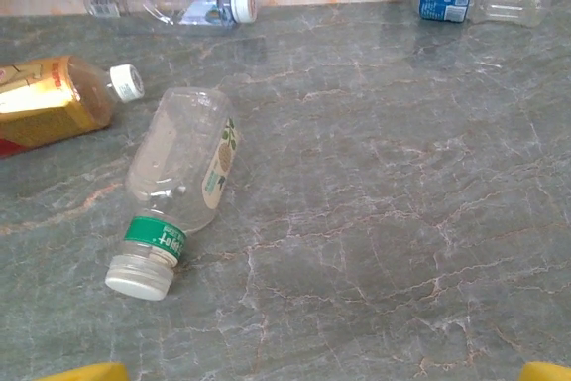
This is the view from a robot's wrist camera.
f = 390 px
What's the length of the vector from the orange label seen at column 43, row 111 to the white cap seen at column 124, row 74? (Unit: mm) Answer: Approximately 74 mm
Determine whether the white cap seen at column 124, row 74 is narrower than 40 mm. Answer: Yes
